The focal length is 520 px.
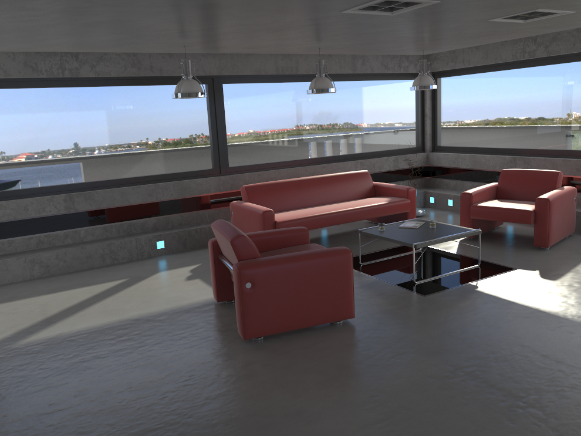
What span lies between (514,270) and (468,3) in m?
2.95

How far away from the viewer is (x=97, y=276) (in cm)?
644

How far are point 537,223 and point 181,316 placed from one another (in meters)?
4.44

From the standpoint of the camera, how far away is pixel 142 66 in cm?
709

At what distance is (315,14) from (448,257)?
3459 millimetres

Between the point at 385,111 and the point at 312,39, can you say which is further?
the point at 385,111

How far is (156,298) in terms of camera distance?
18.1ft

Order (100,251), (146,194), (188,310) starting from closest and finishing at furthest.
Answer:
(188,310) → (100,251) → (146,194)

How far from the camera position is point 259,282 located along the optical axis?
4.20m

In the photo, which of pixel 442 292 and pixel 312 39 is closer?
pixel 442 292

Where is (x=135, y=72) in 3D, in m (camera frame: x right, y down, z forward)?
(-2.11, -1.98, 7.05)

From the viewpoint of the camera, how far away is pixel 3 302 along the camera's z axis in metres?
5.64

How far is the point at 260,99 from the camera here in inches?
323

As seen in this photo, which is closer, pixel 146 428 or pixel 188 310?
pixel 146 428

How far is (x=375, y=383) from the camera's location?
3.55 meters

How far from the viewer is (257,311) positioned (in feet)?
13.9

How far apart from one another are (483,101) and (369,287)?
200 inches

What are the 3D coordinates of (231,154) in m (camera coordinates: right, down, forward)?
(-0.92, -0.99, 8.10)

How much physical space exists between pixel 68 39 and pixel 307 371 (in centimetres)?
372

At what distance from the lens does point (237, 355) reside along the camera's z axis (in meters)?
4.09

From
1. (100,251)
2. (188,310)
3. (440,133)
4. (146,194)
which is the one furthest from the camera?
(440,133)

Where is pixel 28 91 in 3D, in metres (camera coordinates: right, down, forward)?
(-3.32, -1.61, 6.57)

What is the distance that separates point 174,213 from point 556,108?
19.4 feet
